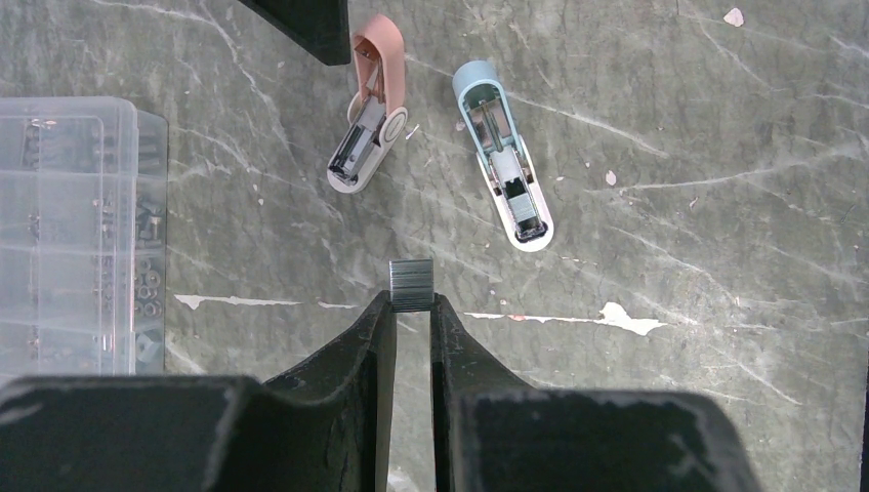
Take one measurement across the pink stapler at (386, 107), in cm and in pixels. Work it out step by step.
Real span: about 3.4 cm
Endpoints: (350, 101), (407, 111)
Span in pixels = sqrt((407 - 350)^2 + (111 - 101)^2) = 58 px
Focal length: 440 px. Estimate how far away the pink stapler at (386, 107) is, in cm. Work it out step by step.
Depth = focal length * real span / span in pixels = 440 * 3.4 / 58 = 25.8 cm
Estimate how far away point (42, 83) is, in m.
0.34
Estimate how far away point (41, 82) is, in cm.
34.0
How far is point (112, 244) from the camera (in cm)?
28.7
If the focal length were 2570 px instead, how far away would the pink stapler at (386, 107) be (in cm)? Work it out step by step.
Depth = focal length * real span / span in pixels = 2570 * 3.4 / 58 = 150.7 cm
